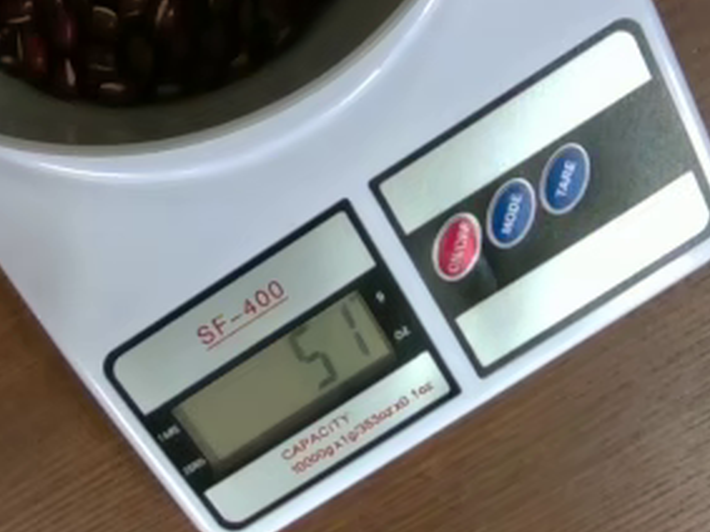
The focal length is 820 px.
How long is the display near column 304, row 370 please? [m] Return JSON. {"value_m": 0.052}
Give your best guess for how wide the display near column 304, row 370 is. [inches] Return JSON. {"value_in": 0.7}
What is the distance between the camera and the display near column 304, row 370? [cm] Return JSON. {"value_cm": 19.5}
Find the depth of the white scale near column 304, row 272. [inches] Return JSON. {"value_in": 7.4}
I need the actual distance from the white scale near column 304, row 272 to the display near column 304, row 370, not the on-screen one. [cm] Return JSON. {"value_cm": 2.4}
